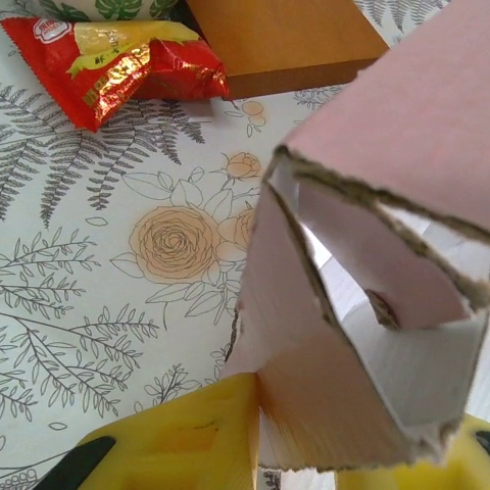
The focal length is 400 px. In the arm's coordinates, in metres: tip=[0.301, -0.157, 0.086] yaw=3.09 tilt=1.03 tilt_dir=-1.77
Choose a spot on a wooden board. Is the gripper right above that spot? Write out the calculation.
Wooden board: pixel (278, 46)
Going straight down, the gripper lands at: (294, 391)
Gap right in the image: about 0.003 m
Gap up in the image: about 0.208 m
Image right, in the arm's axes = (cos(yaw), sin(yaw)) = (cos(3.09), sin(3.09)) = (-0.999, 0.052)
Image up, in the arm's axes = (-sin(yaw), cos(yaw)) = (-0.052, -0.999)
Move = gap right * image right + gap up * image up = 0.003 * (-0.999, 0.052) + 0.208 * (-0.052, -0.999) = (-0.014, -0.208) m
Target = tip + move = (0.301, -0.157) + (-0.014, -0.208) = (0.287, -0.365) m
Length of the move = sqrt((-0.014)^2 + (-0.208)^2) = 0.208 m
Lined up (within 0.02 m)? 0.208 >= 0.02, so no
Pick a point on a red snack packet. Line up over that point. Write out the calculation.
Red snack packet: pixel (94, 65)
Going straight down, the gripper lands at: (294, 391)
Gap right in the image: about -0.086 m
Gap up in the image: about 0.147 m
Image right, in the arm's axes = (cos(yaw), sin(yaw)) = (cos(3.09), sin(3.09)) = (-0.999, 0.052)
Image up, in the arm's axes = (-sin(yaw), cos(yaw)) = (-0.052, -0.999)
Move = gap right * image right + gap up * image up = -0.086 * (-0.999, 0.052) + 0.147 * (-0.052, -0.999) = (0.078, -0.151) m
Target = tip + move = (0.301, -0.157) + (0.078, -0.151) = (0.379, -0.308) m
Length of the move = sqrt(0.078^2 + (-0.151)^2) = 0.170 m
Already lined up (within 0.02 m)? 0.170 >= 0.02, so no
